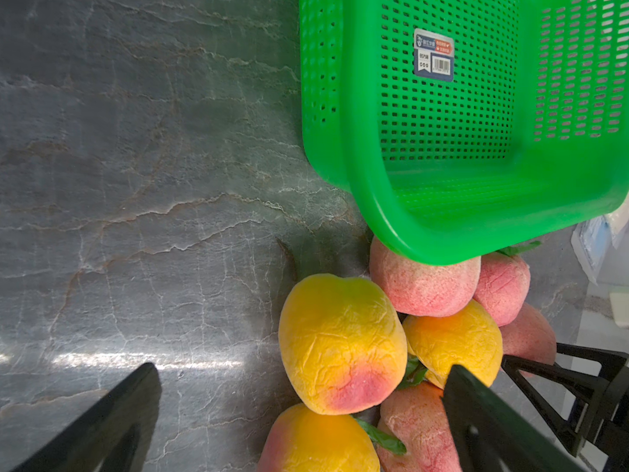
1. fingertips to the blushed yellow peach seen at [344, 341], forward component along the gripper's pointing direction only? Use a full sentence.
The forward offset of the blushed yellow peach seen at [344, 341] from the gripper's fingertips along the gripper's axis is 5 centimetres.
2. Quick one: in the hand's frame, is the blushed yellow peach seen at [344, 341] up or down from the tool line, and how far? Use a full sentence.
The gripper's vertical error to the blushed yellow peach seen at [344, 341], expressed in its own frame, is 4 centimetres down.
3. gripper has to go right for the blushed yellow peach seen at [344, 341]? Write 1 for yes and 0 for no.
1
